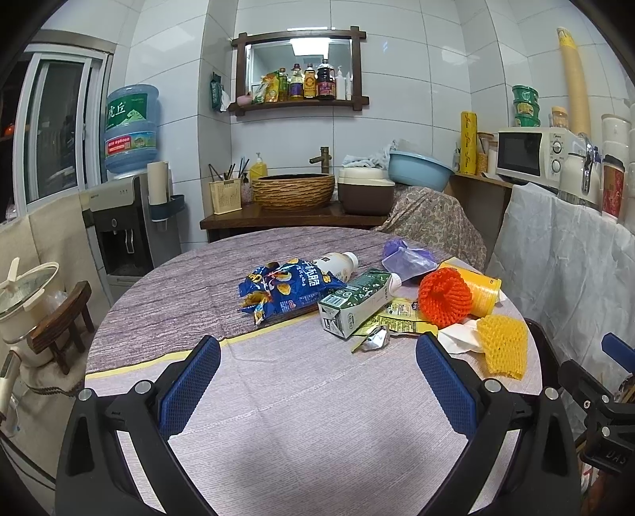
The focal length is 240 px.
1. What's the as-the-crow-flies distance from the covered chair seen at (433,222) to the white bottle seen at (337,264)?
0.726 meters
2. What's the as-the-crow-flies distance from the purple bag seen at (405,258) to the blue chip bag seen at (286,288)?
0.213 meters
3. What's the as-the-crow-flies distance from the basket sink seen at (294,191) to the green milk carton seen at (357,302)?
0.735 meters
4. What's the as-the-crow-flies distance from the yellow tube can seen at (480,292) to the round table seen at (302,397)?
0.287 meters
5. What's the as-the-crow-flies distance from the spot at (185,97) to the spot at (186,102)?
0.028 meters
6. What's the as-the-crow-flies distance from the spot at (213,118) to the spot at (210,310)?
1.042 meters
